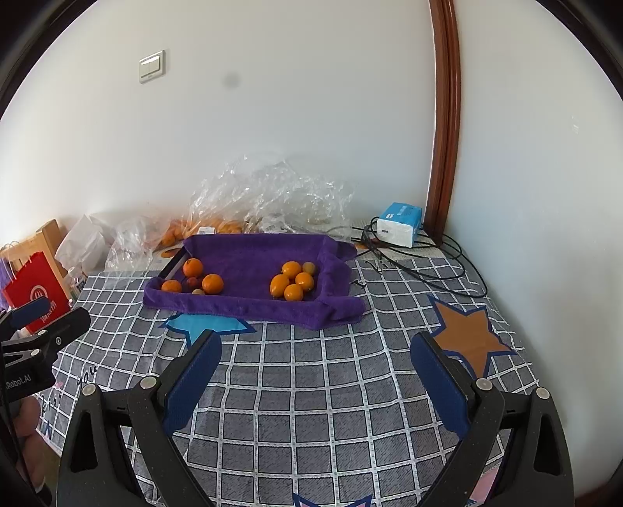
Question: Which would the camera see as farther away: the surface at (504, 189) or the surface at (357, 95)?
Answer: surface at (357, 95)

Question: How far into the scene is the surface at (245, 334), counting from the camera? (in millimetres)
Answer: 342

Question: From where this photo was taken, how far away is the surface at (479, 358)? (in millimetres)
Answer: 273

Question: Which is at less depth: the surface at (438, 261) or the surface at (356, 343)?
Answer: surface at (356, 343)

Question: what is distance of the surface at (374, 301) to the camera
(in millimetres)
Answer: 387

Question: Distance from the surface at (357, 95) to the surface at (479, 358)? (in millimetres)
Answer: 623

